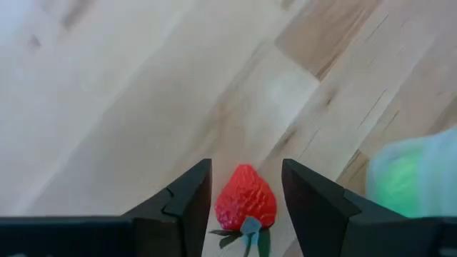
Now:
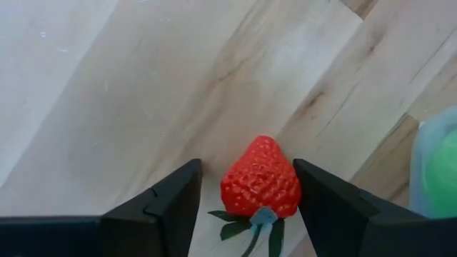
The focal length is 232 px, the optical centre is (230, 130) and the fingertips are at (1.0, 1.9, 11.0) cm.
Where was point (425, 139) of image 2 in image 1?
[375, 169]
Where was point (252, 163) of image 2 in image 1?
[236, 186]
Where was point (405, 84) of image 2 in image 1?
[355, 128]
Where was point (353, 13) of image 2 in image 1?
[313, 77]
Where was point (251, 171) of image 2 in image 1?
[235, 192]
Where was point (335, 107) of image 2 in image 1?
[304, 144]
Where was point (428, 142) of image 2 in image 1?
[378, 171]
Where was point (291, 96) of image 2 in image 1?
[270, 135]
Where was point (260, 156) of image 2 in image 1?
[241, 180]
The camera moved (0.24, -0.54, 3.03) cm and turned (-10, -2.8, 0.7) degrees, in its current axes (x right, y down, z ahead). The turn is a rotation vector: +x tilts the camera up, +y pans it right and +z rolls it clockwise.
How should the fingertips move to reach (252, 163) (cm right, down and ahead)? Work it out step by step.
Match in image 1: (236, 186)
Lens distortion: small
Without the rotation = (236, 186) rotated by (10, 2.8, -0.7) degrees = (248, 144)
Disparity in y = 144 − 163 = -19 px
Pixels from centre = 144 − 130 = 14 px
Depth = (focal length × move down − pixels from centre × move ahead) ÷ disparity = (232 × (-0.54) − 14 × 3.03) ÷ (-19) = (-125.28 − 42.42) ÷ (-19) = -167.7 ÷ (-19) = 8.8 cm
Right of the camera = (x − centre x) × depth ÷ focal length = (252 − 230) × 8.8 ÷ 232 = 0.8 cm
Down from the camera = (y − centre y) × depth ÷ focal length = (163 − 130) × 8.8 ÷ 232 = 1.3 cm
Offset = (right, down, depth) − fingertips = (0.8, 1.3, 8.8) − (1.0, 1.9, 11.0) = (-0.2, -0.6, -2.2) cm
Would the fingertips close on that exact spot? maybe
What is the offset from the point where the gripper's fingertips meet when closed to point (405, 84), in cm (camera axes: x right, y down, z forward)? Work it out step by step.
Match in image 1: (355, 128)
Lens distortion: small
Without the rotation = (355, 128) rotated by (10, 2.8, -0.7) degrees = (372, 85)
Disparity in x = 372 − 405 = -33 px
Pixels from centre = 372 − 230 = 142 px
Depth = (focal length × move right − pixels from centre × move ahead) ÷ disparity = (232 × 0.24 − 142 × 3.03) ÷ (-33) = (55.68 − 430.26) ÷ (-33) = -374.58 ÷ (-33) = 11.4 cm
Right of the camera = (x − centre x) × depth ÷ focal length = (405 − 230) × 11.4 ÷ 232 = 8.6 cm
Down from the camera = (y − centre y) × depth ÷ focal length = (84 − 130) × 11.4 ÷ 232 = -2.3 cm
Offset = (right, down, depth) − fingertips = (8.6, -2.3, 11.4) − (1.0, 1.9, 11.0) = (7.6, -4.2, 0.4) cm
Would the fingertips close on that exact spot? no
